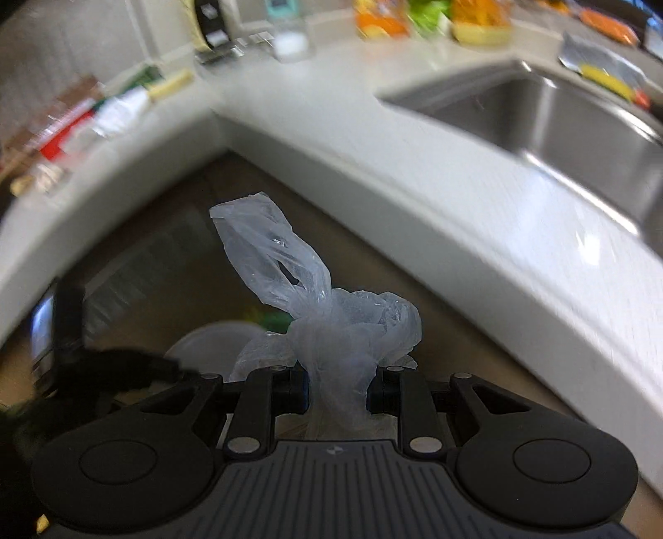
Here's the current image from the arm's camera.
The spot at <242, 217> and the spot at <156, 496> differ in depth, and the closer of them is the spot at <156, 496>.
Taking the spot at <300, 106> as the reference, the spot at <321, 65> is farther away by 0.089 metres.
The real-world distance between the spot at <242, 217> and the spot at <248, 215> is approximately 0.003 metres.
